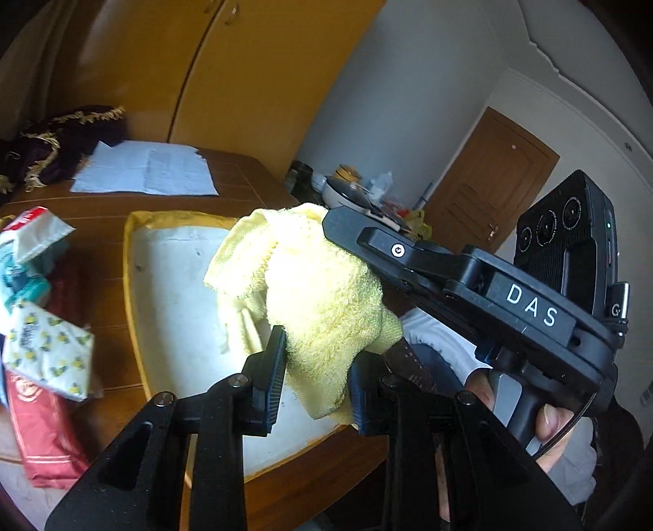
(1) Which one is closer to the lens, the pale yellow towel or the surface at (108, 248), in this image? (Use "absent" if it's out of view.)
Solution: pale yellow towel
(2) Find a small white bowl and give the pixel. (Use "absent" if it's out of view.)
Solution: absent
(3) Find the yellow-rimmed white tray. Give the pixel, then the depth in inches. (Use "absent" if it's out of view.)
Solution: (172, 286), 9.5 in
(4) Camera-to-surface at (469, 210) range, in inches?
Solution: 89.1
